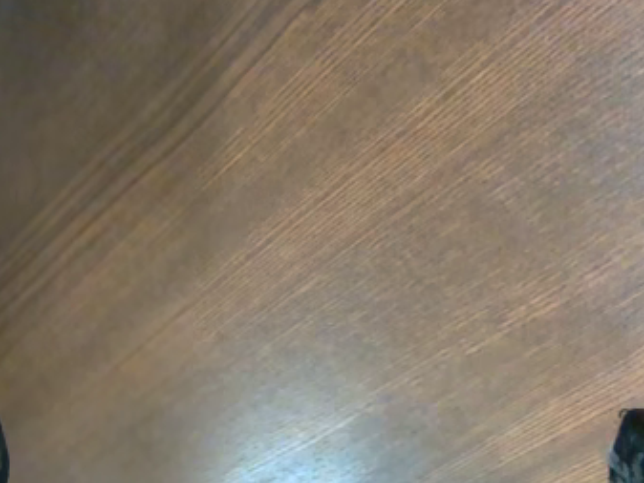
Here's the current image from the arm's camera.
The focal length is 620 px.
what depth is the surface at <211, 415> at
Close to 15.2 inches.
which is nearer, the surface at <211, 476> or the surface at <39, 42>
The surface at <39, 42>.
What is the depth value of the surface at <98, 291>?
That's 15.1 inches.
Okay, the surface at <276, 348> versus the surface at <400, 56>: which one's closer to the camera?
The nearer one is the surface at <400, 56>.
